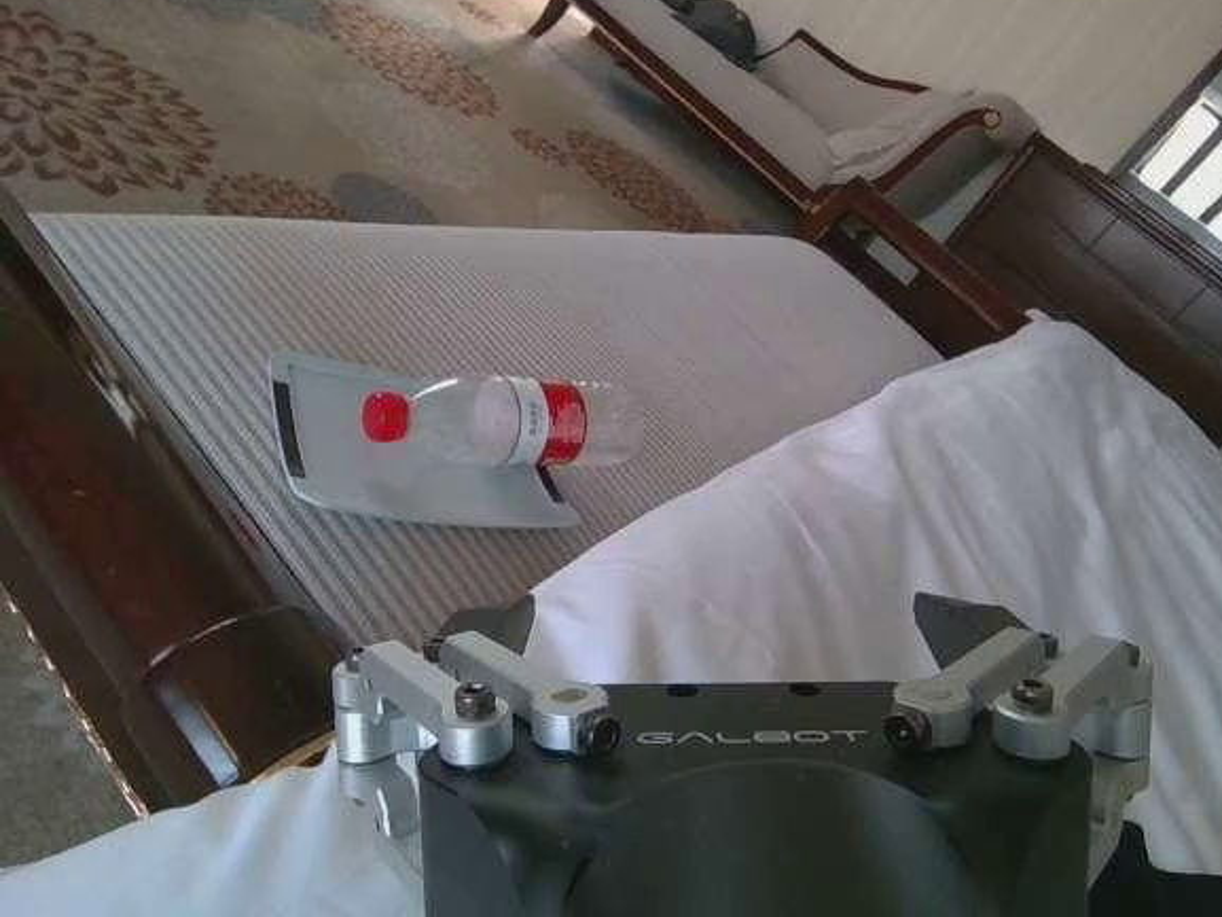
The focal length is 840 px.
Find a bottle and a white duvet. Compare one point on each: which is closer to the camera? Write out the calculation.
Bottle: at (473, 420), depth ~ 55.4 cm
White duvet: at (1023, 477), depth ~ 69.4 cm
Comparison: 55.4 < 69.4
Closer: bottle
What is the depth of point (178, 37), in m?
1.800
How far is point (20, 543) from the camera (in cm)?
27.3
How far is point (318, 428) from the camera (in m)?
0.521
